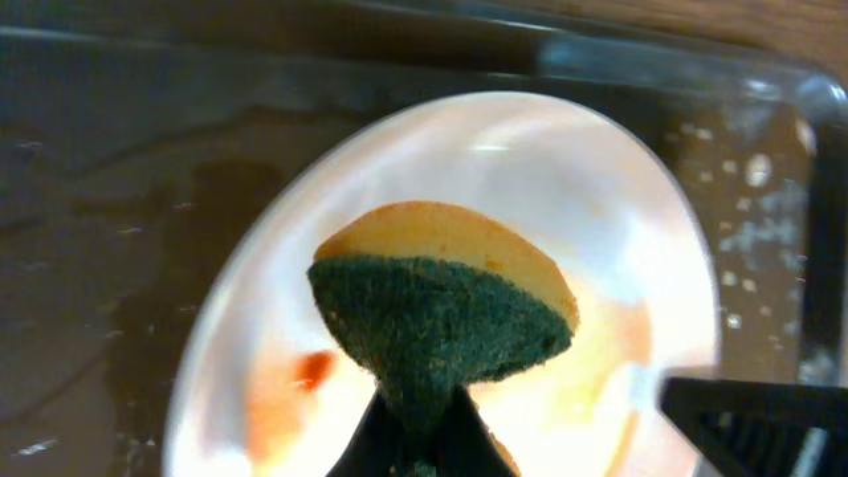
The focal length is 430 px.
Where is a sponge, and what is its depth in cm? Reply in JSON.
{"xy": [437, 312], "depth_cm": 7.3}
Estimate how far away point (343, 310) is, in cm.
7.7
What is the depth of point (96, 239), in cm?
10.1
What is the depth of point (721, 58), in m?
0.191
